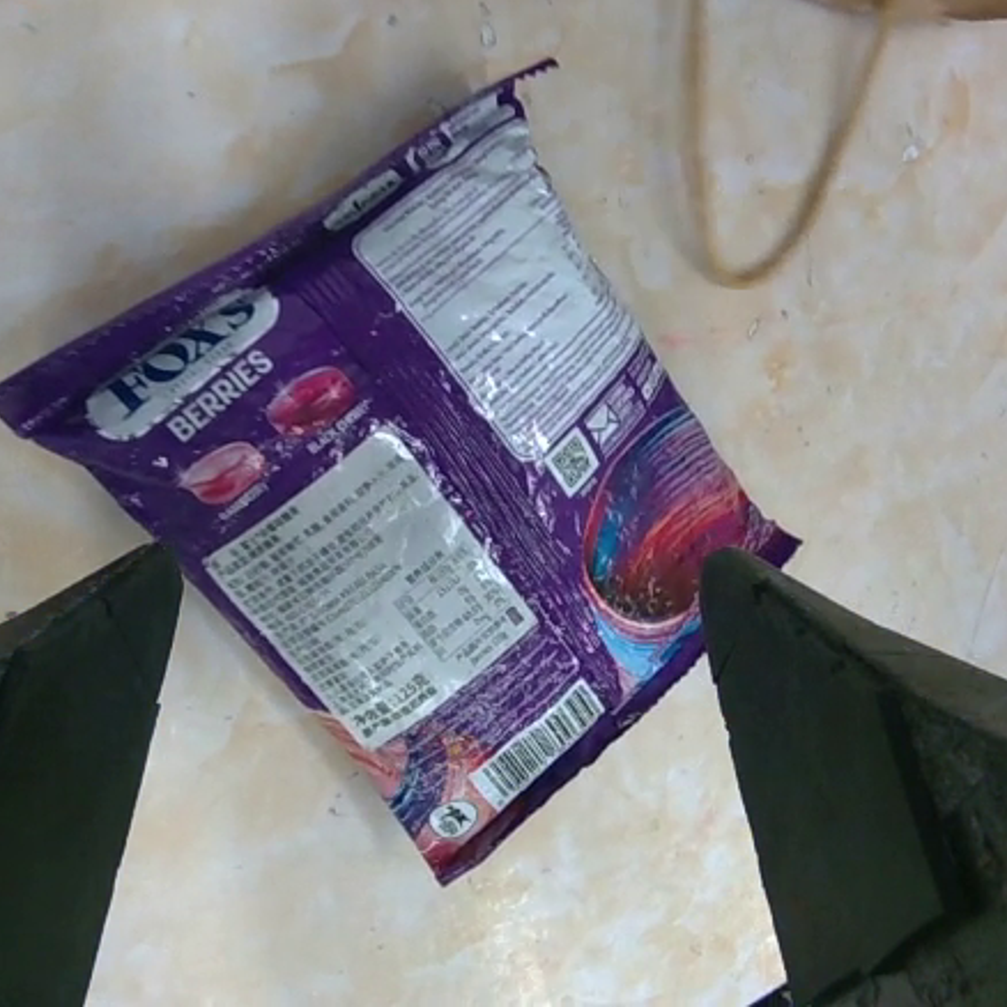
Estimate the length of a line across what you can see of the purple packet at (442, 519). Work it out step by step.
Real span ~ 14.6 cm
Edge pixels: (269, 234), (589, 761)
Apparent span = sqrt((589 - 269)**2 + (761 - 234)**2) = 617 px
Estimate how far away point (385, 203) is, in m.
0.194
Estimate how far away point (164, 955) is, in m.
0.212
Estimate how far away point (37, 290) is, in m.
0.187
